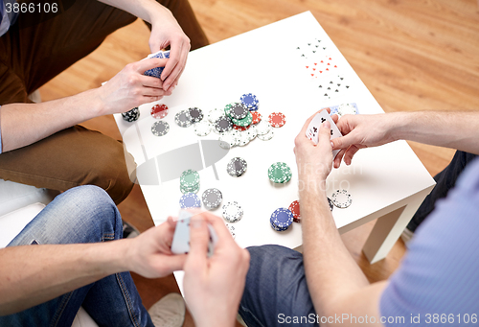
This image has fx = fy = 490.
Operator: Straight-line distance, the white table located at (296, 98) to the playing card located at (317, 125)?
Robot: distance from the white table located at (296, 98) to the playing card located at (317, 125) is roughly 15.6 cm
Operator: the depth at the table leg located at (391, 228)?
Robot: The range from the camera to the table leg located at (391, 228) is 94.2 cm.
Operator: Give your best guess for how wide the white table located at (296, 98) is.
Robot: The physical width of the white table located at (296, 98) comes out to 58.5 cm.
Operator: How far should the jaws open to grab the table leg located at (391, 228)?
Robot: The table leg located at (391, 228) is approximately 5.4 cm in width.
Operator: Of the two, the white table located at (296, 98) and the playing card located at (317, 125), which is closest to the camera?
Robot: Weighing the white table located at (296, 98) against the playing card located at (317, 125) for camera distance, the nearer is the playing card.
